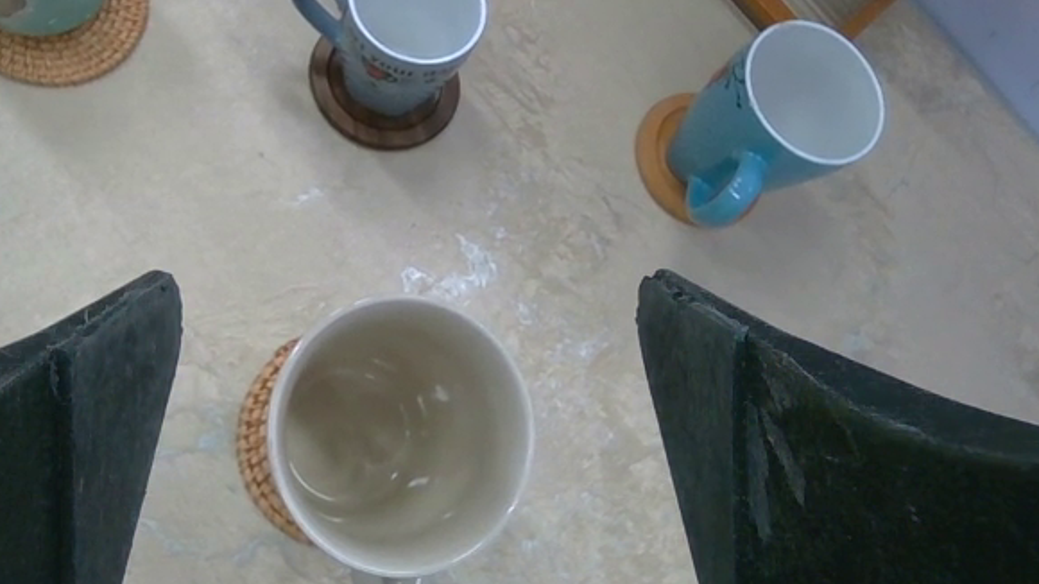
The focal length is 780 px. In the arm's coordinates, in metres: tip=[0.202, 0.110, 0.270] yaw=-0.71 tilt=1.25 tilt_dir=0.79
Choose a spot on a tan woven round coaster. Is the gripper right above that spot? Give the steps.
Tan woven round coaster: pixel (248, 448)
Going straight down, the gripper lands at: (306, 408)
Offset right in the image ≈ -0.026 m
Offset up in the image ≈ -0.019 m
Image right, in the arm's axes = (cos(yaw), sin(yaw)) = (cos(-0.71), sin(-0.71)) = (0.758, -0.652)
Image up, in the arm's axes = (-sin(yaw), cos(yaw)) = (0.652, 0.758)
Move = offset right × image right + offset up × image up = -0.026 × (0.758, -0.652) + (-0.019) × (0.652, 0.758) = (-0.032, 0.003) m
Target = tip + move = (0.202, 0.110) + (-0.032, 0.003) = (0.170, 0.113) m
Distance to move = √((-0.032)² + 0.003²) = 0.032 m
Lined up (within 0.02 m)? 0.032 ≥ 0.02, so no
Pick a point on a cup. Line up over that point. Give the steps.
Cup: pixel (400, 427)
Going straight down, the gripper lands at: (306, 408)
Offset right in the image ≈ 0.047 m
Offset up in the image ≈ -0.009 m
Image right, in the arm's axes = (cos(yaw), sin(yaw)) = (cos(-0.71), sin(-0.71)) = (0.758, -0.652)
Image up, in the arm's axes = (-sin(yaw), cos(yaw)) = (0.652, 0.758)
Move = offset right × image right + offset up × image up = 0.047 × (0.758, -0.652) + (-0.009) × (0.652, 0.758) = (0.030, -0.037) m
Target = tip + move = (0.202, 0.110) + (0.030, -0.037) = (0.232, 0.073) m
Distance to move = √(0.030² + (-0.037)²) = 0.048 m
Already lined up (within 0.02 m)? 0.048 ≥ 0.02, so no
